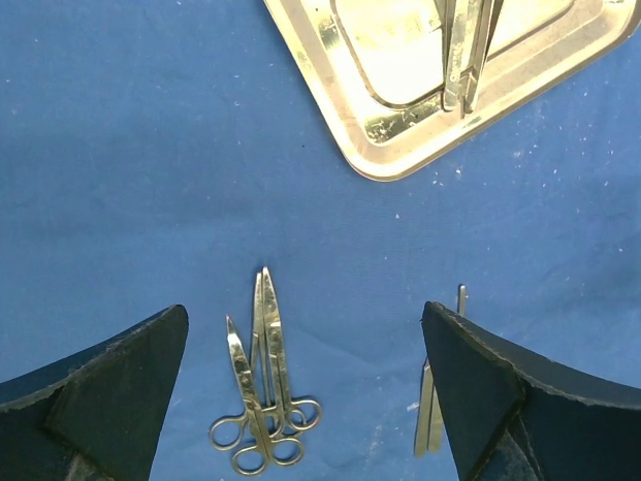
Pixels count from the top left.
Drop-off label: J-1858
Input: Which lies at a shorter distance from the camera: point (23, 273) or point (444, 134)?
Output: Point (23, 273)
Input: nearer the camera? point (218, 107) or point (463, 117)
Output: Point (218, 107)
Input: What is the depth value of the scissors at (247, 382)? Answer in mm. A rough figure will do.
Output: About 274 millimetres
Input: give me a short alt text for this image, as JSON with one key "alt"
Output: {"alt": "Metal instruments and a metal tray on a blue surface, with dark gripper fingers at the bottom edge"}
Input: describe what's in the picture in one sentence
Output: Two dark gripper fingers reach over a blue surface holding ring-handled metal instruments and slim tweezer-like tools, with a metal tray at the top holding another metal tool.
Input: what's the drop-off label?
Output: It's J-1858
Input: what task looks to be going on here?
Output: It looks like a gripper is being used to sort or pick up metal instruments, possibly moving them to or from a tray.
